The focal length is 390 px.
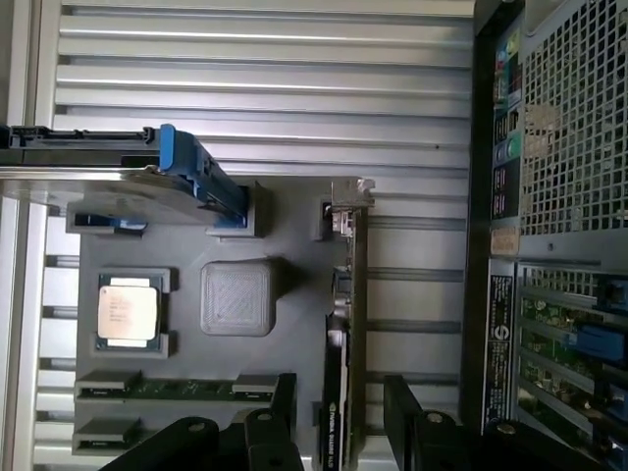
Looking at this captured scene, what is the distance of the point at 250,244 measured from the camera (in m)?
0.293

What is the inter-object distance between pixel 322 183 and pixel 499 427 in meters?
0.224

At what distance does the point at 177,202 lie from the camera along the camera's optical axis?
192 millimetres

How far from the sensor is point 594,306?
0.169 m

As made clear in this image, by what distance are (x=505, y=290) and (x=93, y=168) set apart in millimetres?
264

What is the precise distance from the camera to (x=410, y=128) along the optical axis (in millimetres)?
301

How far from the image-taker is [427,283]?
297 mm

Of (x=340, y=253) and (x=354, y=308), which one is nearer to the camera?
(x=354, y=308)

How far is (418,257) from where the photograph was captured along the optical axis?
0.976 feet

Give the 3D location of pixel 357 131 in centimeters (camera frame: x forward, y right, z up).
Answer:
(30.1, 3.5, 8.4)

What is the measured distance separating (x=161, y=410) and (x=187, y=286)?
9.5 centimetres

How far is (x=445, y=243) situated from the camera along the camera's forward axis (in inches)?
11.70

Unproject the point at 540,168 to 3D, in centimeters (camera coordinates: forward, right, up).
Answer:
(21.8, 12.9, 4.1)

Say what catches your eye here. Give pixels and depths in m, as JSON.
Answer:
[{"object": "square chip", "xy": [129, 311], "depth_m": 0.276}, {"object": "gpu", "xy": [338, 334], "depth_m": 0.218}, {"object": "ribbed grey block", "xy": [236, 297], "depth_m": 0.150}, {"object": "grey holder tray", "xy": [185, 252], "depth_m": 0.292}]

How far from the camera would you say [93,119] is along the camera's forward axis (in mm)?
304

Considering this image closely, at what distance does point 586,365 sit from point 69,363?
1.110ft

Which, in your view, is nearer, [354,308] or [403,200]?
[354,308]

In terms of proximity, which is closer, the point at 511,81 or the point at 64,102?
the point at 511,81
